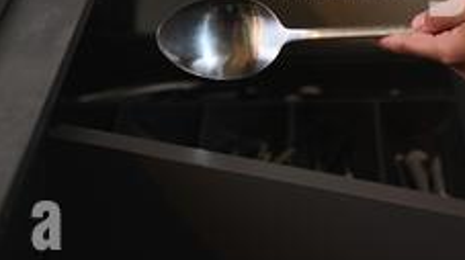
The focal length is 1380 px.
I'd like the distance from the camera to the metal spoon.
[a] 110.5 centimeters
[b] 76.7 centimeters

[a]

